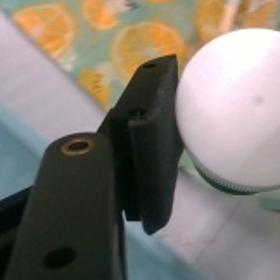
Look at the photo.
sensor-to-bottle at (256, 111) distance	0.082 m
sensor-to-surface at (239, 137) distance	0.082 m
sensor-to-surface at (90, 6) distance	0.276 m
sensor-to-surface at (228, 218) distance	0.223 m
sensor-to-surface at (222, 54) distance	0.089 m
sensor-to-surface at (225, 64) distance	0.088 m
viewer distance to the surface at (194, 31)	0.262 m
